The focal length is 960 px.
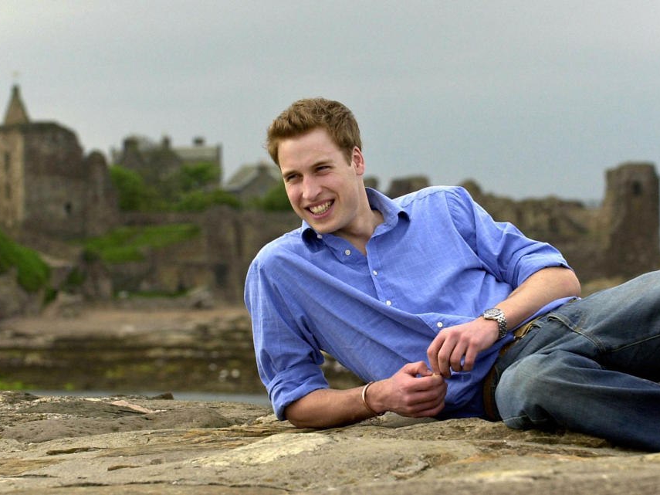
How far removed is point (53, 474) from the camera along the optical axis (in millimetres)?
3170

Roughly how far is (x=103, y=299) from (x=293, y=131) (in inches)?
1875

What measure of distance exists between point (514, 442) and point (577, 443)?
0.22m

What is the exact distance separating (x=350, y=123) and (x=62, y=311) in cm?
4279

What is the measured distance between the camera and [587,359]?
3.24m

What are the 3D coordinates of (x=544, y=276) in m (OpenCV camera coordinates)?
(0.85, 0.11, 3.81)

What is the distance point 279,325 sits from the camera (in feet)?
12.7

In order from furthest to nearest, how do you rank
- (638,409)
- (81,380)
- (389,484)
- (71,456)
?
(81,380) → (71,456) → (638,409) → (389,484)

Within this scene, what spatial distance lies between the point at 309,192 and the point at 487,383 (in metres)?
1.01

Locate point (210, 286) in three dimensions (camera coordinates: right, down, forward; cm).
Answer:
(-683, 225, 5503)

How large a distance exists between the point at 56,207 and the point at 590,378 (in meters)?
57.8

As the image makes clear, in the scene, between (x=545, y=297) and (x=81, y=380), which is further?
(x=81, y=380)

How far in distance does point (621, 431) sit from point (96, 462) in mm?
1773

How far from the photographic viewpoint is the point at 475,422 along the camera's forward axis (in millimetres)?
3574

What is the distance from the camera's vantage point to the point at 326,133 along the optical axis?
377cm

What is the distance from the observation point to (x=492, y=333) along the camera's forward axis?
11.3ft

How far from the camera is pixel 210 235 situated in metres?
58.9

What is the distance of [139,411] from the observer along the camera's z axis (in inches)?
207

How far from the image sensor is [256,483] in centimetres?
268

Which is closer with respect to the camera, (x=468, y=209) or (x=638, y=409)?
(x=638, y=409)

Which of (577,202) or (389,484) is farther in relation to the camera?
(577,202)

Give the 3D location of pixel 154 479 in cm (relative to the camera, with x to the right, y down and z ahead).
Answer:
(-51, 67, 280)

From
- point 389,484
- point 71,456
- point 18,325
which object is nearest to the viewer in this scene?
point 389,484
